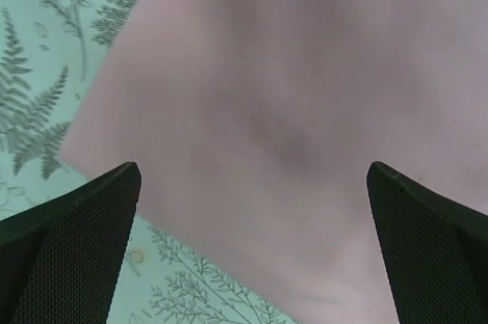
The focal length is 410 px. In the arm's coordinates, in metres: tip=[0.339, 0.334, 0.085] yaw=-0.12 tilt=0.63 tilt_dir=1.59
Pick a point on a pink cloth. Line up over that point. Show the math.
Pink cloth: at (316, 31)
Going straight down, the gripper lands at: (267, 121)
Offset right in the picture ≈ 0.025 m
Offset up in the picture ≈ 0.047 m
Picture right, in the arm's axes = (cos(yaw), sin(yaw)) = (cos(-0.12), sin(-0.12)) = (0.993, -0.120)
Picture up, in the arm's axes = (-sin(yaw), cos(yaw)) = (0.120, 0.993)
Move = offset right × picture right + offset up × picture up = 0.025 × (0.993, -0.120) + 0.047 × (0.120, 0.993) = (0.030, 0.044) m
Target = tip + move = (0.339, 0.334) + (0.030, 0.044) = (0.369, 0.378) m
Length of the move = √(0.030² + 0.044²) = 0.053 m
Lined up before the move (within 0.02 m)? 0.053 ≥ 0.02, so no
